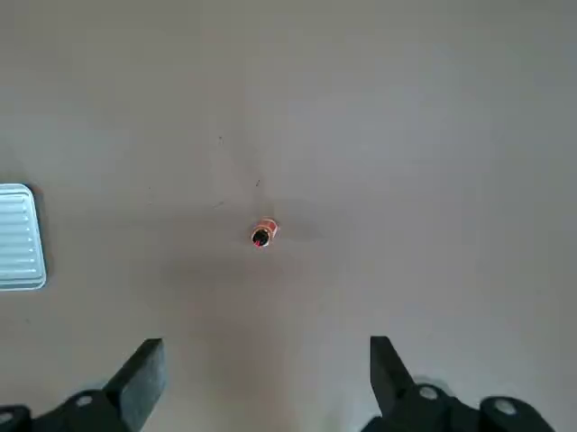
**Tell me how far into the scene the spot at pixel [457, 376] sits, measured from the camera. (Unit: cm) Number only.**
63.1

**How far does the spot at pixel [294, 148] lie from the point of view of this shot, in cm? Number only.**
59.5

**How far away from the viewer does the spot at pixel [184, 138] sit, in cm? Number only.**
60.6

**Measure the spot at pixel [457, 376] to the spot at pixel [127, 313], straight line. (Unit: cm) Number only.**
62.3

